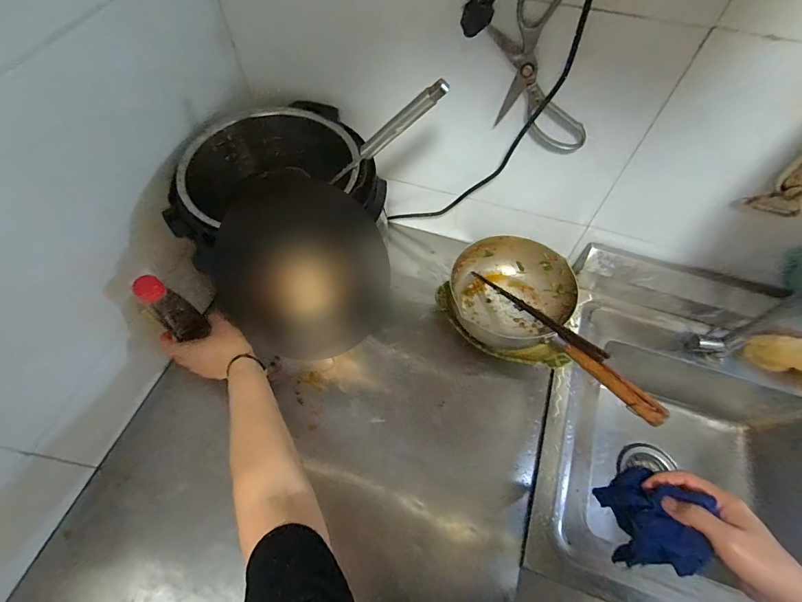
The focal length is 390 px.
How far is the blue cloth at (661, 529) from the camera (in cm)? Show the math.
Edge pixels: (597, 500), (716, 501)
Physical size ≈ 12.7 cm
Size in pixels = √((716 − 597)² + (501 − 500)²) = 119 px
Depth = focal length × physical size / size in pixels = 390 × 12.7 / 119 = 41.6 cm
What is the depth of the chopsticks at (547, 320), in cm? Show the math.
Edge pixels: (471, 273), (606, 359)
Physical size ≈ 25.4 cm
Size in pixels = √((606 − 471)² + (359 − 273)²) = 160 px
Depth = focal length × physical size / size in pixels = 390 × 25.4 / 160 = 61.9 cm
